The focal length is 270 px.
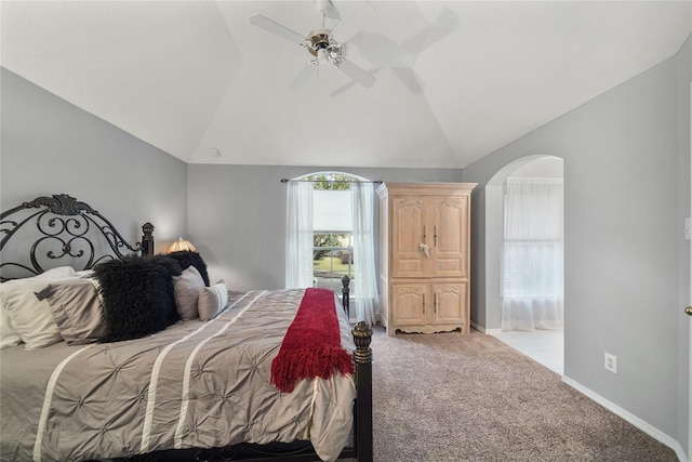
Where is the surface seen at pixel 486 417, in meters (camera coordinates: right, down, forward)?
(1.04, 1.38, 2.03)

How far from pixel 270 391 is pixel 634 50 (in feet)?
10.1

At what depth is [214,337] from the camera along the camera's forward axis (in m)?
1.63

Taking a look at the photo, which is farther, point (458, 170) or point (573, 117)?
point (458, 170)

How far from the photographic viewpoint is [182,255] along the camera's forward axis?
104 inches

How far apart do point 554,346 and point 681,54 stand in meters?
3.05

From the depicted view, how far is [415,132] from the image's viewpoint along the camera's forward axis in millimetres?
3703

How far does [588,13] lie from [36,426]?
12.7 ft

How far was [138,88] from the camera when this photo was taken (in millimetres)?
2420

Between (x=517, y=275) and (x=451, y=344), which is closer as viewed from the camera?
(x=451, y=344)

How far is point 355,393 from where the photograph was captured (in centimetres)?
138

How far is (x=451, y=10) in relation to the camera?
80.8 inches

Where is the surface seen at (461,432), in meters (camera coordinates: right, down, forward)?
(0.79, 1.38, 1.88)

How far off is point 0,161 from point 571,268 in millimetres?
4310

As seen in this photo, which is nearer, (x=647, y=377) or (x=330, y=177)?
(x=647, y=377)

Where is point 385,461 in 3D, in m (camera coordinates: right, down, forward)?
(0.24, 1.38, 1.64)

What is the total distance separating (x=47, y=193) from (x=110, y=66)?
1.06 metres

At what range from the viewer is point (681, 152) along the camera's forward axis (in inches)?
65.5

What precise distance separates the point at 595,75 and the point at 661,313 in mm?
1755

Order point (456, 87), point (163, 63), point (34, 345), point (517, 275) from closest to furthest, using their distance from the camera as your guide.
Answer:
point (34, 345) < point (163, 63) < point (456, 87) < point (517, 275)

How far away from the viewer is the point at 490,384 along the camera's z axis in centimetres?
247

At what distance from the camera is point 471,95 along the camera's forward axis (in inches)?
113

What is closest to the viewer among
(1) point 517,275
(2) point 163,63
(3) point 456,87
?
(2) point 163,63
